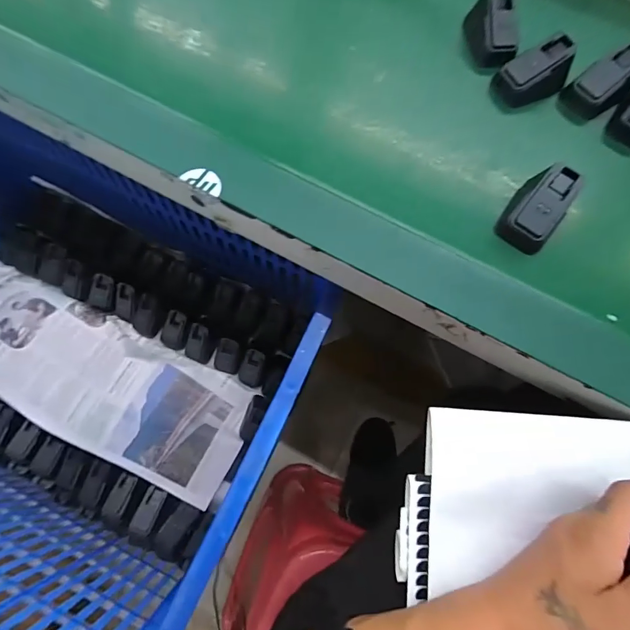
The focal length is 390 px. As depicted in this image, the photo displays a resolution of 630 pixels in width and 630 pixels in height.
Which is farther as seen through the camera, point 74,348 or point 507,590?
point 74,348

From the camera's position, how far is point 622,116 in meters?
0.379

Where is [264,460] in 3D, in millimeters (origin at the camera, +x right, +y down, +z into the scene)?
(-46, 133, 360)

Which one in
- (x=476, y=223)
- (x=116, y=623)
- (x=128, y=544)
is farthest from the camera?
(x=128, y=544)

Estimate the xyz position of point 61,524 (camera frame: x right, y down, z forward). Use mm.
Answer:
(-356, 294, 551)

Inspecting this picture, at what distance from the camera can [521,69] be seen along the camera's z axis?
37.8 centimetres

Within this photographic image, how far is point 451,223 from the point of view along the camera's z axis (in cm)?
38.0

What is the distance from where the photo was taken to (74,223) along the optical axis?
2.206 feet

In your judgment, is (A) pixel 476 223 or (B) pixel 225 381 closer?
(A) pixel 476 223

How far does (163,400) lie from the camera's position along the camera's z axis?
1.881 feet

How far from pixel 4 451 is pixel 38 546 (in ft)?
0.609

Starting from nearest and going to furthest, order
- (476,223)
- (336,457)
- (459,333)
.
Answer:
(459,333)
(476,223)
(336,457)

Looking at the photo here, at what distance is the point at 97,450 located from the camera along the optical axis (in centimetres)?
56.7

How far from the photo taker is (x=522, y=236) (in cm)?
33.6

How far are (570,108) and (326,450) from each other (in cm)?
85.9

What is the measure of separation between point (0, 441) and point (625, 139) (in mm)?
883

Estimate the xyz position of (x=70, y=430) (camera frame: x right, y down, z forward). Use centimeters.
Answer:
(-34.9, 16.5, 56.1)

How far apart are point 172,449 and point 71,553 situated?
165mm

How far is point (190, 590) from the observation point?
0.324 meters

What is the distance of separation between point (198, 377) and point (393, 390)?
569 millimetres

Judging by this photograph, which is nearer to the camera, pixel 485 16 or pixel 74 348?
pixel 485 16

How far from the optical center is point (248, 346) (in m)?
0.628

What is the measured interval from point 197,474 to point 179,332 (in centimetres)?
21.4
